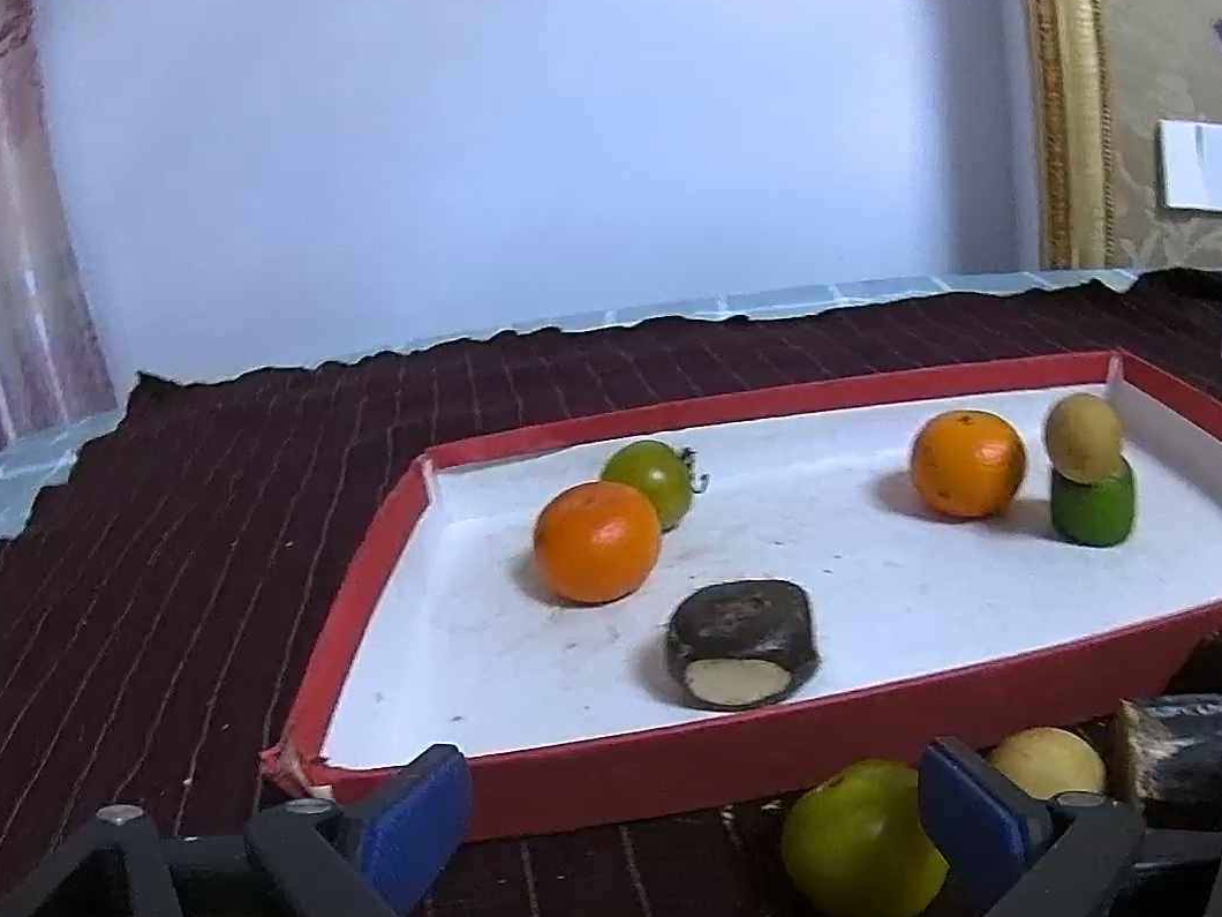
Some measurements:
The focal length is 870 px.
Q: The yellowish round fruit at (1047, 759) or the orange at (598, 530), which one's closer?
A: The yellowish round fruit.
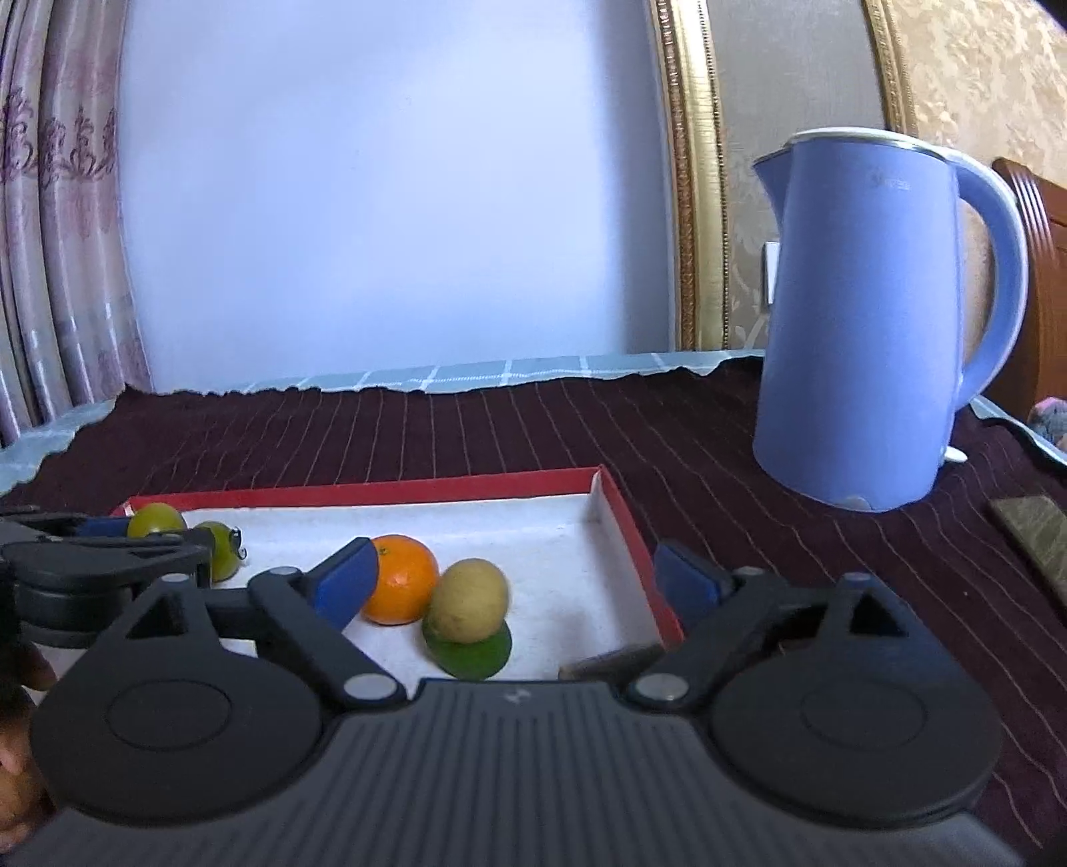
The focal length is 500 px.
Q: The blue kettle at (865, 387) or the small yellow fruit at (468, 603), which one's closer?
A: The small yellow fruit.
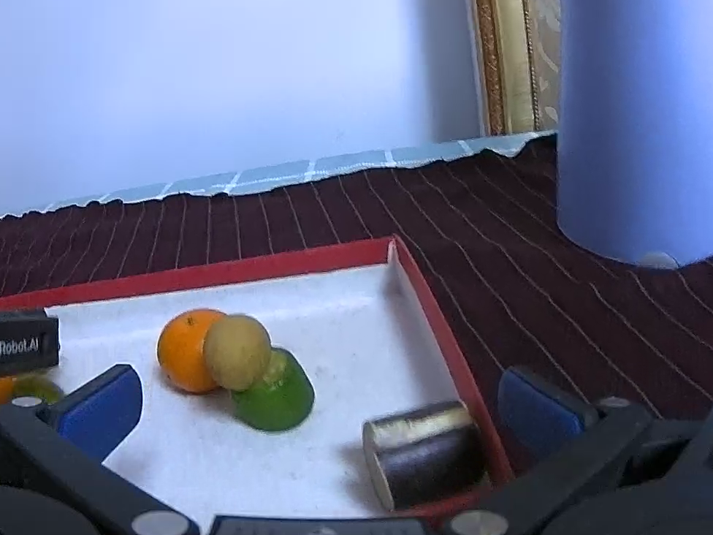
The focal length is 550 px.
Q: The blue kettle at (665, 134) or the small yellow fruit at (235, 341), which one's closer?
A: The small yellow fruit.
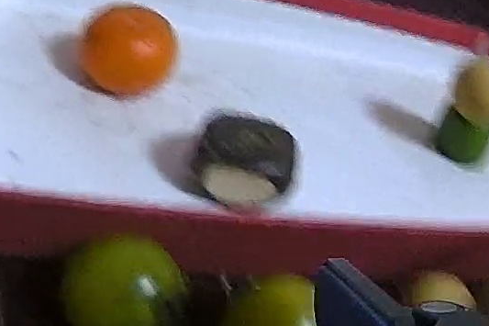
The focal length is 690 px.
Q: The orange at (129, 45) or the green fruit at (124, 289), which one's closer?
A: The green fruit.
